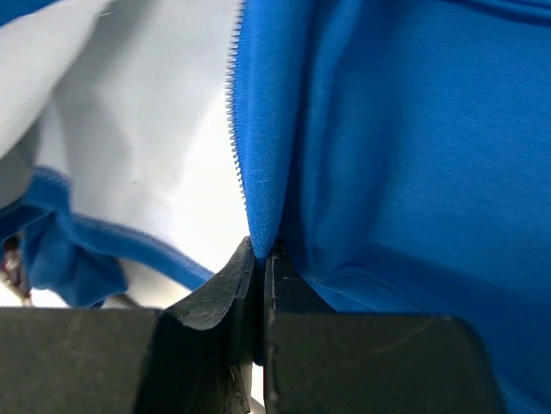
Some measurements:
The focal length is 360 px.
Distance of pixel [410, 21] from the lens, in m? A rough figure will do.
0.13 m

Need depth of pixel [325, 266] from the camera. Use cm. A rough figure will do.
16 cm

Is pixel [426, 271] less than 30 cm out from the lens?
yes

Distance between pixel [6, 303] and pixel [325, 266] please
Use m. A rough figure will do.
0.47 m

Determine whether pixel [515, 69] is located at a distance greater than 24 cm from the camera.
no

